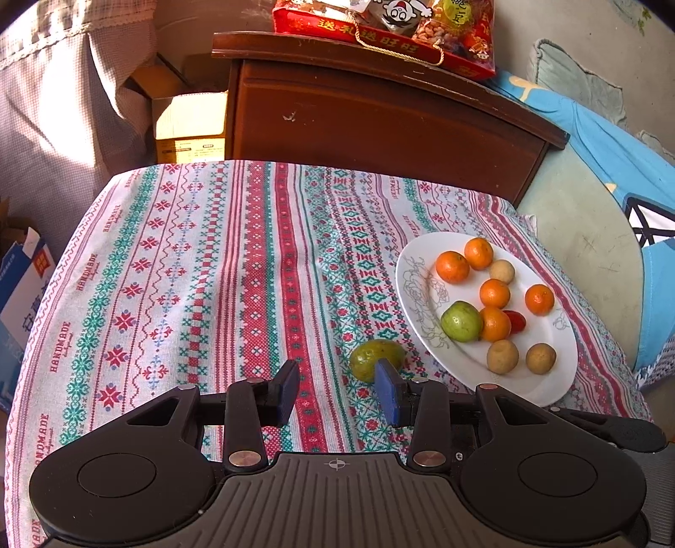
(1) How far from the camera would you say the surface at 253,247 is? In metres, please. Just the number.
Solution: 0.263
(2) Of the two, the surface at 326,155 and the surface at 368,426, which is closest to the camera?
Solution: surface at 368,426
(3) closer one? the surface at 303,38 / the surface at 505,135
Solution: surface at 303,38
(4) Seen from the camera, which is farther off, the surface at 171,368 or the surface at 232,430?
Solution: surface at 171,368
